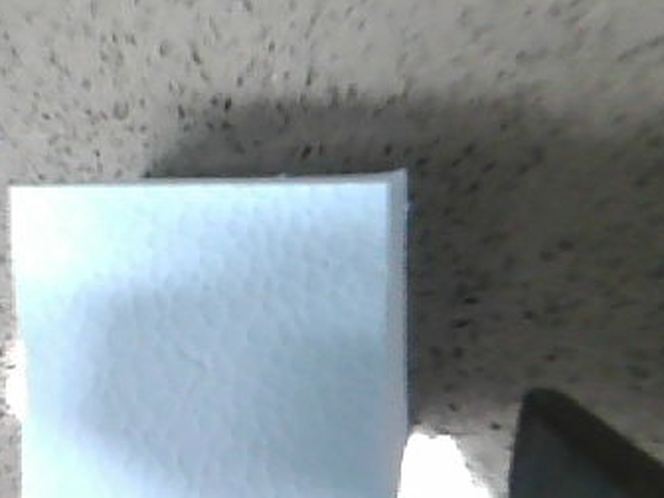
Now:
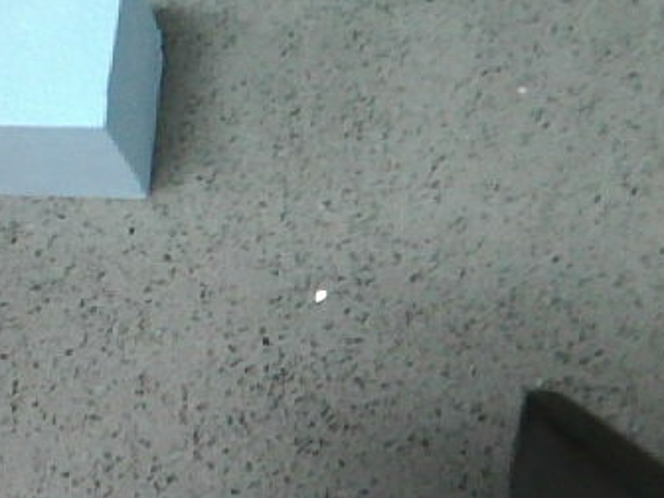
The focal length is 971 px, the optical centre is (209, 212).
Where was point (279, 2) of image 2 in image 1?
[626, 72]
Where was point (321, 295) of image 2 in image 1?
out of view
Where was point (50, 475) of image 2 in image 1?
out of view
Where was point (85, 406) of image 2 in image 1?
out of view
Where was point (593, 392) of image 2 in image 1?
out of view
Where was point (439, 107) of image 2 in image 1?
out of view
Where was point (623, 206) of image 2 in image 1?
out of view
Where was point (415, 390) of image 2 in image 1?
out of view
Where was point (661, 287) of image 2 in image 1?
out of view
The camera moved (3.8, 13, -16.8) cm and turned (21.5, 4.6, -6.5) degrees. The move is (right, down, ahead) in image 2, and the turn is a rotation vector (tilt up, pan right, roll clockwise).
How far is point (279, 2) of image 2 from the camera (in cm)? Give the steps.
Same point in image 1: (626, 72)
Lens distortion: small
With the camera's turn undone = (626, 72) rotated by (-21.5, -4.6, 6.5) degrees = (537, 484)
Parallax in y = 484 - 2 = 482 px
Pixels from centre = 484 - 212 = 272 px
Depth = (focal length * move down - pixels from centre * move ahead) / parallax = (971 * 13 - 272 * (-16.8)) / 482 = (12623 - (-4569.6)) / 482 = 17192.6 / 482 = 35.7 cm
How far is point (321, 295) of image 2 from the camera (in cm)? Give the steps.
Same point in image 1: out of view, so can't triangulate
Depth by eye: about 31.8 cm
